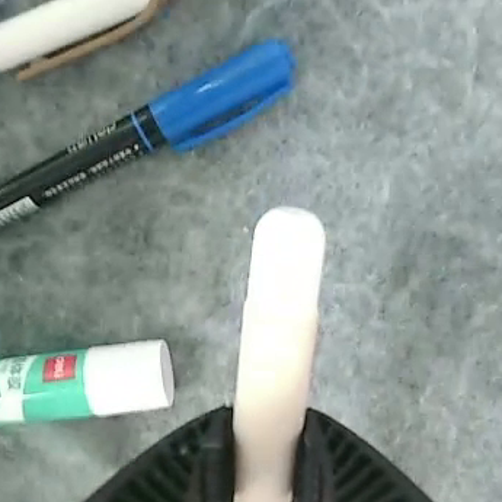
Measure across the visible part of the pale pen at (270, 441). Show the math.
True span ≈ 1.2 cm
Opposite edges: (236, 438), (296, 444)
Span in pixels = sqrt((296 - 236)^2 + (444 - 438)^2) = 60 px
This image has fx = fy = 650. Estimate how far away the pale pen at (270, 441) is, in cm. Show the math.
Distance = focal length * true span / span in pixels = 650 * 1.2 / 60 = 13.0 cm
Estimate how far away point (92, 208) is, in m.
0.20
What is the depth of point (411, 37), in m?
0.19
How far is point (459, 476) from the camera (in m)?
0.21
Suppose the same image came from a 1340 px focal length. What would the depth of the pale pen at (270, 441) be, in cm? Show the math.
Distance = focal length * true span / span in pixels = 1340 * 1.2 / 60 = 26.8 cm
